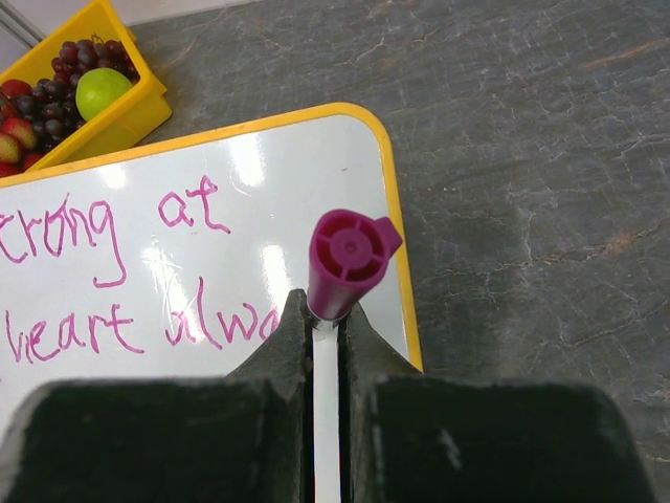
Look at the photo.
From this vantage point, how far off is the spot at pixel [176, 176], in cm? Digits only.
22.6

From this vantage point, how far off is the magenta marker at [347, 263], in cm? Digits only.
6.6

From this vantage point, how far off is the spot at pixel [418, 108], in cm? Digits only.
39.9

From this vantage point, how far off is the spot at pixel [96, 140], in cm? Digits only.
48.3

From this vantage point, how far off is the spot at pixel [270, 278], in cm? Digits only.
22.3

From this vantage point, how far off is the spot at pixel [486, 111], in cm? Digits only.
37.3

